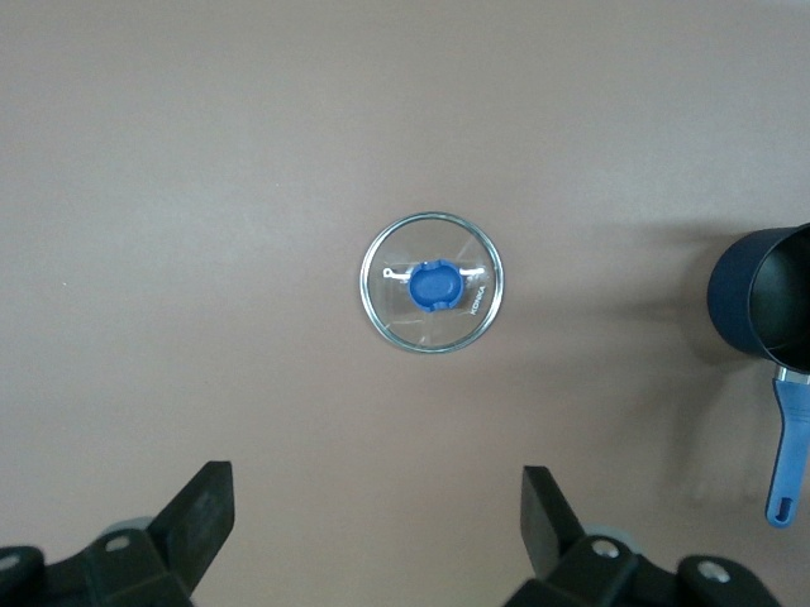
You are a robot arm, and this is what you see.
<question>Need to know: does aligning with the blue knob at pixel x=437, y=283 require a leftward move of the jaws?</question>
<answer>nope</answer>
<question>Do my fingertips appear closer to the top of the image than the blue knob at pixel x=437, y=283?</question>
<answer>nope</answer>
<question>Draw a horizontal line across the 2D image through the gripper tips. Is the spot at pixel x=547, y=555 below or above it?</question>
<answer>below</answer>
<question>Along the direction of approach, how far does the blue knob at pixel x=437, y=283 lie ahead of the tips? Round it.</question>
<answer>39 centimeters</answer>
